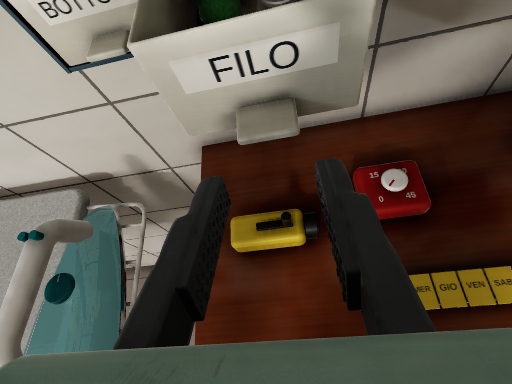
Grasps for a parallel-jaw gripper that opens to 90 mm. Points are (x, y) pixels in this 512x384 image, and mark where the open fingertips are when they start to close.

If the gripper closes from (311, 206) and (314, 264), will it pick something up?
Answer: No

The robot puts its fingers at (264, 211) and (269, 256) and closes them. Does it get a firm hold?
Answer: Yes

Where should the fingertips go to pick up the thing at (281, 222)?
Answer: [[265, 208], [273, 257]]

